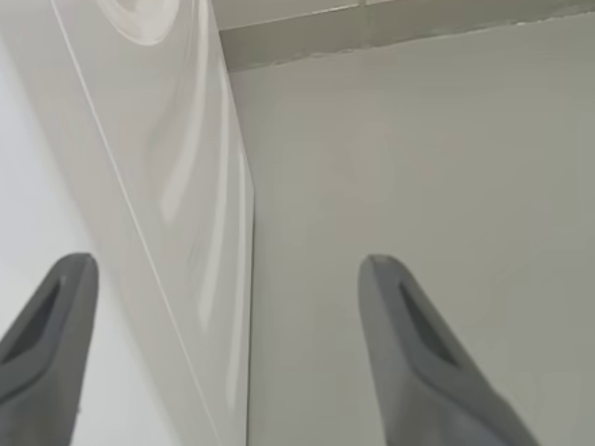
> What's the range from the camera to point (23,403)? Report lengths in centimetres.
7.1 cm
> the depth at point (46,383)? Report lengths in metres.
0.074 m
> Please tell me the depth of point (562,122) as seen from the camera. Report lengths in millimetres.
783 mm
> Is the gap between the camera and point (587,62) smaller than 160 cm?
Yes
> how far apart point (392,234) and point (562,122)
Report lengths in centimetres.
25.5 cm
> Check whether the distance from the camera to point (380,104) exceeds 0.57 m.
Yes
